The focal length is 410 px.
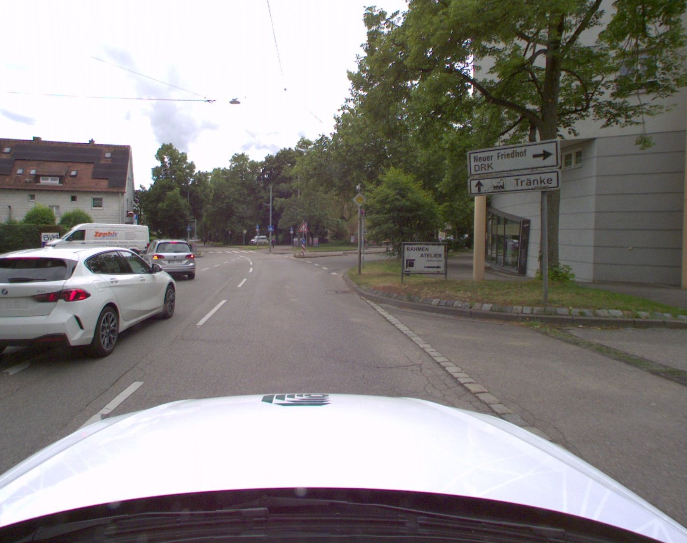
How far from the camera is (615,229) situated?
15.1 meters

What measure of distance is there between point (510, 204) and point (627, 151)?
23.2ft

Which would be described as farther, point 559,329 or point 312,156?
point 312,156

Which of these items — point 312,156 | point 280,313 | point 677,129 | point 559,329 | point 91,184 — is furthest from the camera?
point 91,184

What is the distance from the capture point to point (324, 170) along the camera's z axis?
1010 inches

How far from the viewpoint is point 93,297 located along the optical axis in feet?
15.8

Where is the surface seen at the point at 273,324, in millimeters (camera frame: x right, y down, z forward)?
(-1320, 927, 7416)

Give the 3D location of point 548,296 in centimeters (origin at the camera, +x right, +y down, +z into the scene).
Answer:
(378, 42, 846)

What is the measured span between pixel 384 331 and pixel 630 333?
11.4ft

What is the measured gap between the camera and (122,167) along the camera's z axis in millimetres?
41732

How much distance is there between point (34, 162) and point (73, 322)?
46490 mm

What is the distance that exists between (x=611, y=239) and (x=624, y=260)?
0.75 meters

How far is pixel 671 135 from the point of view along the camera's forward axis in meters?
14.3

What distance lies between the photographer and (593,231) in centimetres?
1538

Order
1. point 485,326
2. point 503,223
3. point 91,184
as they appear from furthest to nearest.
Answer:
point 91,184 → point 503,223 → point 485,326

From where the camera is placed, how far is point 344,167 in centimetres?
2748

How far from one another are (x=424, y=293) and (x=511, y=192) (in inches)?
110

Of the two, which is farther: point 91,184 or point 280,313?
point 91,184

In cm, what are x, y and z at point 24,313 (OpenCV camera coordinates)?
(-362, 48, 425)

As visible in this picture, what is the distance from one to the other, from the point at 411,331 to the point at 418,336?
0.39 metres

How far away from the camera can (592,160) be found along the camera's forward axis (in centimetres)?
1524

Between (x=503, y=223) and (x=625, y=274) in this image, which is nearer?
(x=625, y=274)

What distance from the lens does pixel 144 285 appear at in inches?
255
